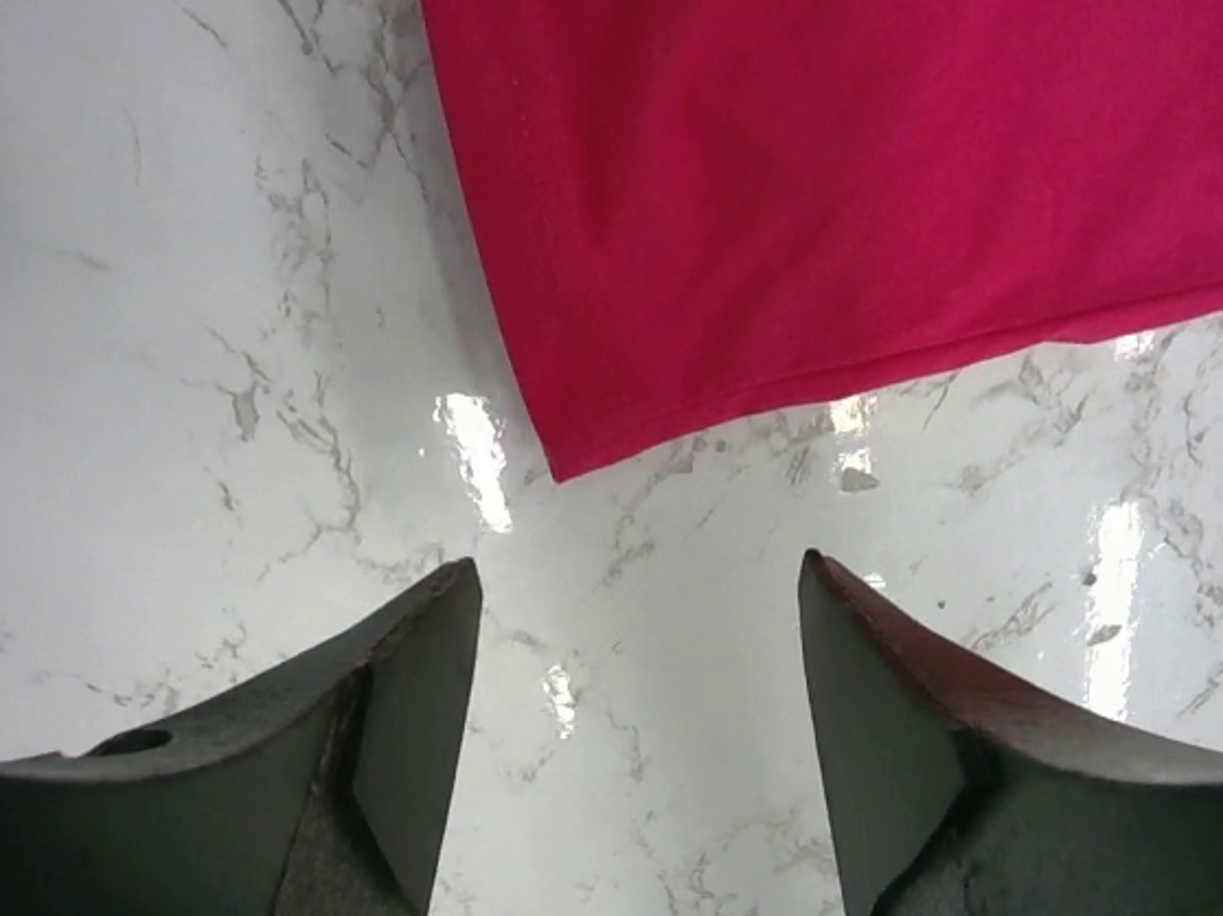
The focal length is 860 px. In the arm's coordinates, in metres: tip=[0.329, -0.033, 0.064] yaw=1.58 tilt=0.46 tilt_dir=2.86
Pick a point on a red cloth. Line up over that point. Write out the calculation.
Red cloth: pixel (774, 172)
Going straight down, the gripper lands at: (606, 466)
Error right in the picture ≈ 0.036 m
Error up in the picture ≈ 0.062 m
Picture right, in the arm's axes = (cos(yaw), sin(yaw)) = (cos(1.58), sin(1.58)) = (-0.009, 1.000)
Picture up, in the arm's axes = (-sin(yaw), cos(yaw)) = (-1.000, -0.009)
Move = error right × picture right + error up × picture up = 0.036 × (-0.009, 1.000) + 0.062 × (-1.000, -0.009) = (-0.062, 0.035) m
New position = tip + move = (0.329, -0.033) + (-0.062, 0.035) = (0.267, 0.002) m
Distance to move = √((-0.062)² + 0.035²) = 0.071 m
Lined up to begin with (within 0.02 m)? 0.071 ≥ 0.02, so no
